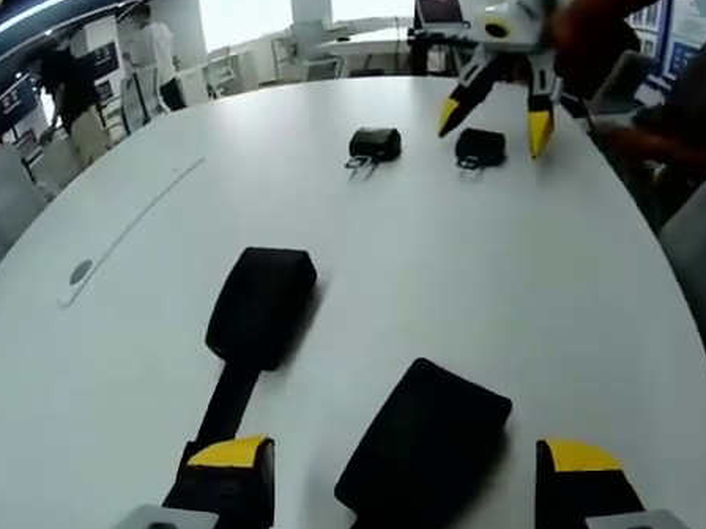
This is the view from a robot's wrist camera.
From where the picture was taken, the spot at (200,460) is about 3.3 in away.
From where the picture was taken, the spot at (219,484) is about 2.9 in away.
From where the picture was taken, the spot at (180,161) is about 18.4 in away.
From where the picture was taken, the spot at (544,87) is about 10.7 in away.
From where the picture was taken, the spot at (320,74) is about 80.4 in away.
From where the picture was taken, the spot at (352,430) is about 5.8 in away.
